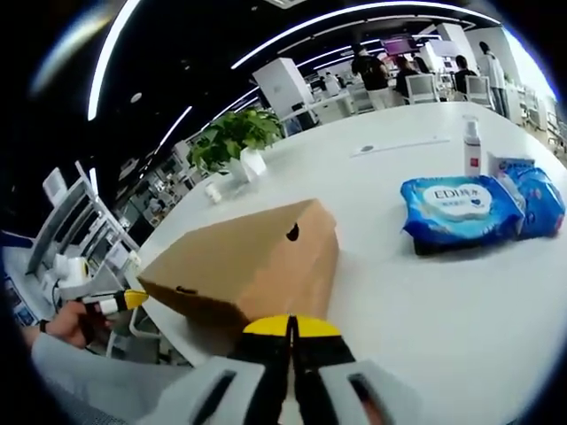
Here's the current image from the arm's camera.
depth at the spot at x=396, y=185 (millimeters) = 299
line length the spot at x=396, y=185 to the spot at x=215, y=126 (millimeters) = 573
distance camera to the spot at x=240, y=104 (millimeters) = 5102
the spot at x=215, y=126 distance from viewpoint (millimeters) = 528
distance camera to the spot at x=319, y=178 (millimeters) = 457
